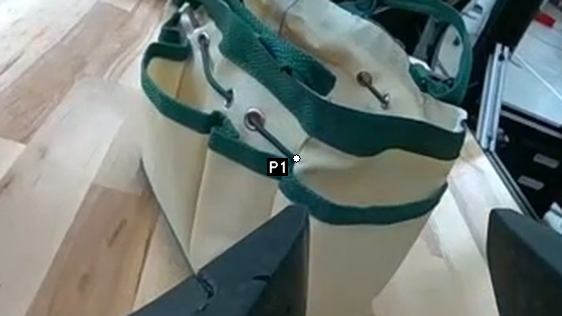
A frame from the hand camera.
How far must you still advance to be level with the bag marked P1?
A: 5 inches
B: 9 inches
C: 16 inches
A: 5 inches
